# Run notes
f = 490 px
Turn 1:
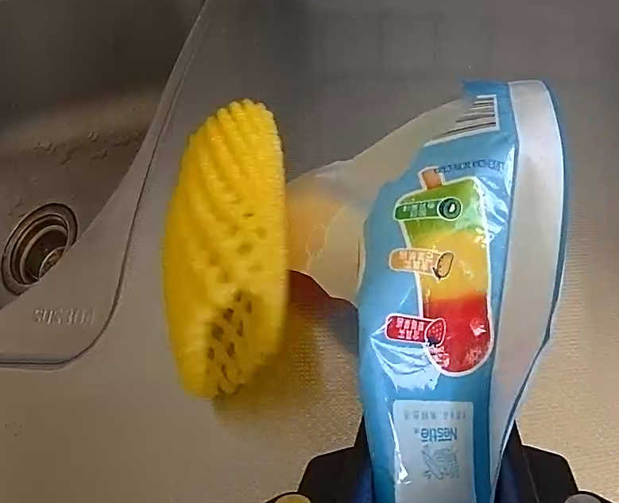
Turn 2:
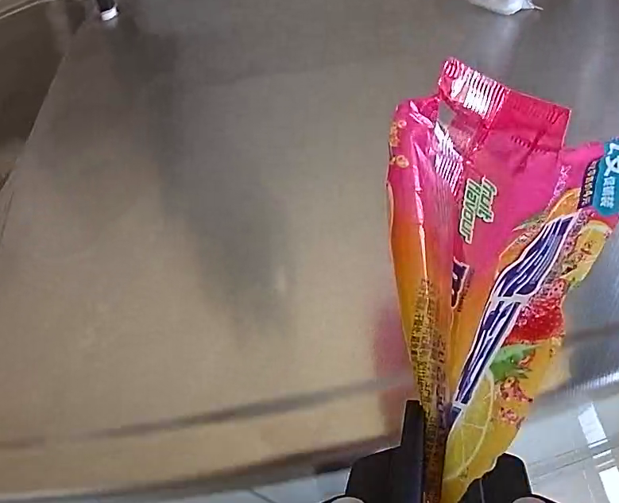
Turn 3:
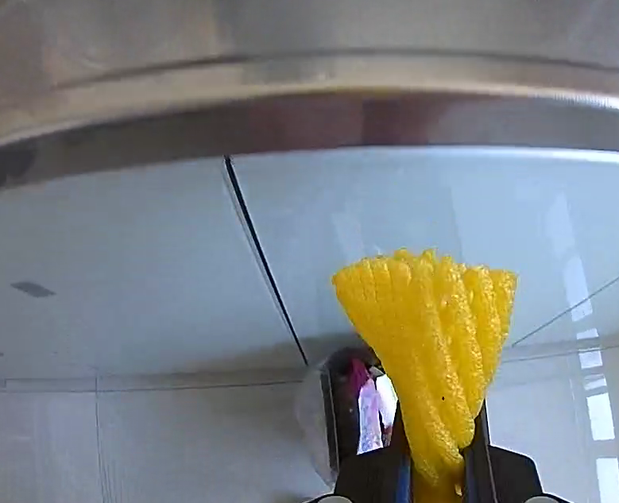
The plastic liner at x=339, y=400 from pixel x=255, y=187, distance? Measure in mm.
389 mm
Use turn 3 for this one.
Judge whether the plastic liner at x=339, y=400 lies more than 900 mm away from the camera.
No
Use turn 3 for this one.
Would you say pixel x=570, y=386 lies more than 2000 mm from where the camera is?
No
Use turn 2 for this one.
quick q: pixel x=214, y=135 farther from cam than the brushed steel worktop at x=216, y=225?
Yes
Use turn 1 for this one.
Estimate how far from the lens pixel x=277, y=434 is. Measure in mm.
135 mm
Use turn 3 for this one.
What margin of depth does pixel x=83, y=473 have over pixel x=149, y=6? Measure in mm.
663 mm
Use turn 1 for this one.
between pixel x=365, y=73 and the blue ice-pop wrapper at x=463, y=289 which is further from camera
Pixel x=365, y=73
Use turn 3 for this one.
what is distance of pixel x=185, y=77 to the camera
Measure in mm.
177 mm
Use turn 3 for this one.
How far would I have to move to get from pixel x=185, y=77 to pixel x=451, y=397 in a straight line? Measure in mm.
150 mm
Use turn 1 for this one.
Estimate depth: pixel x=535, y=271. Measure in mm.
99 mm
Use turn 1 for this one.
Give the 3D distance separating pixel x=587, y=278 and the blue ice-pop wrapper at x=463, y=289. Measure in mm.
75 mm
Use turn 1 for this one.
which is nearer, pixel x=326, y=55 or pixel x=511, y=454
Pixel x=511, y=454
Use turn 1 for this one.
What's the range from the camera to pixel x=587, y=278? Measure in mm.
144 mm
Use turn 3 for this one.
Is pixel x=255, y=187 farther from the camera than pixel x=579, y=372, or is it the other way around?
Pixel x=579, y=372
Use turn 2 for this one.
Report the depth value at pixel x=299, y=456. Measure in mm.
152 mm
